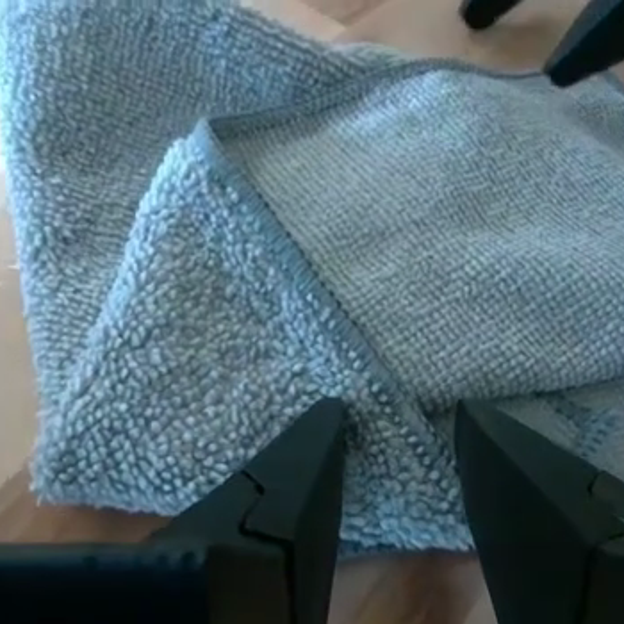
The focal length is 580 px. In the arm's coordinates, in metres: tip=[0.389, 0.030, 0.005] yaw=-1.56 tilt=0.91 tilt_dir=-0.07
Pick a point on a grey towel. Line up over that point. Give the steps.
Grey towel: at (394, 385)
Where the gripper would land: (408, 426)
Error right in the picture: about -0.002 m
Error up in the picture: about 0.008 m
Picture right, in the arm's axes = (cos(yaw), sin(yaw)) = (cos(-1.56), sin(-1.56)) = (0.011, -1.000)
Picture up, in the arm's axes = (-sin(yaw), cos(yaw)) = (1.000, 0.011)
Move = error right * picture right + error up * picture up = -0.002 * (0.011, -1.000) + 0.008 * (1.000, 0.011) = (0.008, 0.002) m
New position = tip + move = (0.389, 0.030) + (0.008, 0.002) = (0.397, 0.032) m
Length of the move = sqrt(0.008^2 + 0.002^2) = 0.008 m
Lined up already (within 0.02 m)? 0.008 < 0.02, so yes
